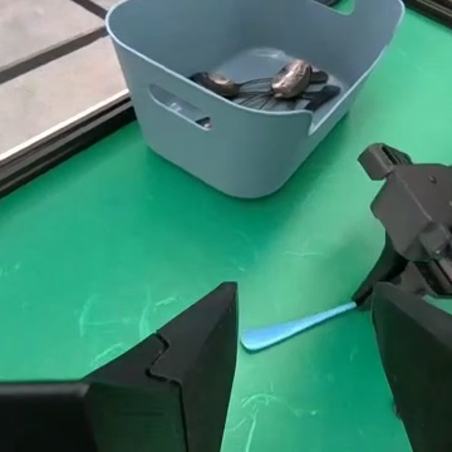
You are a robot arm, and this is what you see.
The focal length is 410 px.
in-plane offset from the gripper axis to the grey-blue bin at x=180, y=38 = 10.0 cm to the left / 9.7 cm up
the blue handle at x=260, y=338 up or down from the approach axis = down
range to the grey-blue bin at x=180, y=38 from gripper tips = 37.3 cm
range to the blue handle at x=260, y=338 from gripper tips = 19.9 cm
